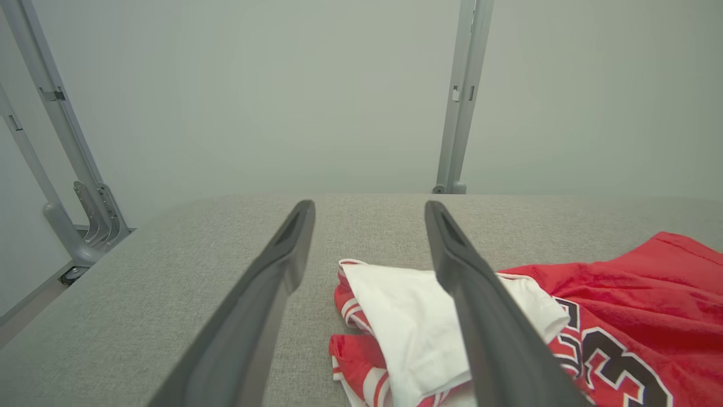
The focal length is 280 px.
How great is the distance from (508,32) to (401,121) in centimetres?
30.3

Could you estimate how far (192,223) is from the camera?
0.391 m

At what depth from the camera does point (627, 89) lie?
66.1 cm

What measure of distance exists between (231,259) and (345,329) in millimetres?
164

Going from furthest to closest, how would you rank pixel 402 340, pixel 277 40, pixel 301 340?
pixel 277 40 → pixel 301 340 → pixel 402 340

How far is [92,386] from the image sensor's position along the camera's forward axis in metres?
0.196

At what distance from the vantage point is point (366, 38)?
2.002ft

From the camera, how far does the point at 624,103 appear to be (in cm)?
67.8

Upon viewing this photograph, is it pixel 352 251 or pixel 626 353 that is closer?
pixel 626 353

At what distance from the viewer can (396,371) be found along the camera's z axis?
0.162 m

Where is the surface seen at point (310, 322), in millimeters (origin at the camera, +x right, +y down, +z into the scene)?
(-45, 112, 242)

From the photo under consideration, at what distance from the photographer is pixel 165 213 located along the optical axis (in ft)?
1.417

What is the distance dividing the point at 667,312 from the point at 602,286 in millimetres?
47

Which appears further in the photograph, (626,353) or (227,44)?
(227,44)

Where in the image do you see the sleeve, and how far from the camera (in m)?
(406, 316), 0.185 m

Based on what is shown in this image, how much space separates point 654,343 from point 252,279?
295 millimetres

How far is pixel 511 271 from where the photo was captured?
0.253 metres

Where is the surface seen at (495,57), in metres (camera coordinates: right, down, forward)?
(0.313, -0.319, 0.637)
